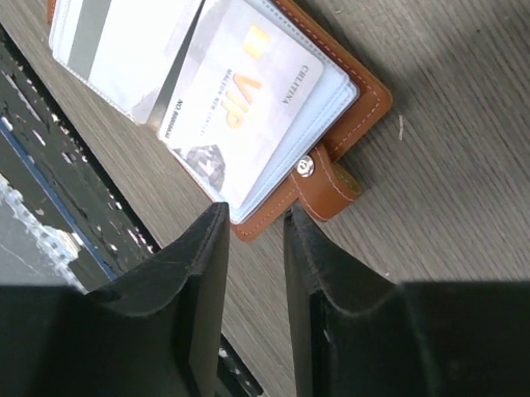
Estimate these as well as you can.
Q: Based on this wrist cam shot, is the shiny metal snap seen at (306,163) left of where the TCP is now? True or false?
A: false
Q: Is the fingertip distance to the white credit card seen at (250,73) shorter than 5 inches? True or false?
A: true
